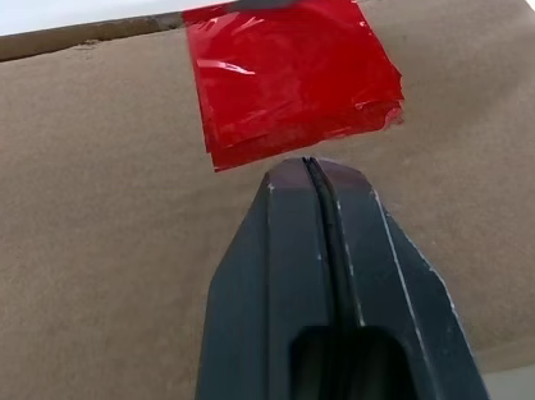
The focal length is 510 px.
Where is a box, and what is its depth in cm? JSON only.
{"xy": [94, 219], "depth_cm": 10.3}
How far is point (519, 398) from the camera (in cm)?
12.9
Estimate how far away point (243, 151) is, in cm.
11.1
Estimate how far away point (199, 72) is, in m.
0.125
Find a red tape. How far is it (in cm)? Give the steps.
Pixel: (289, 78)
Endpoints: (198, 91), (387, 57)
Size in pixels = sqrt((387 - 198)**2 + (91 - 57)**2) = 192 px
Actual size ~ 4.7 cm
Distance from the camera = focal length * actual size / size in pixels = 510 * 4.7 / 192 = 12.5 cm
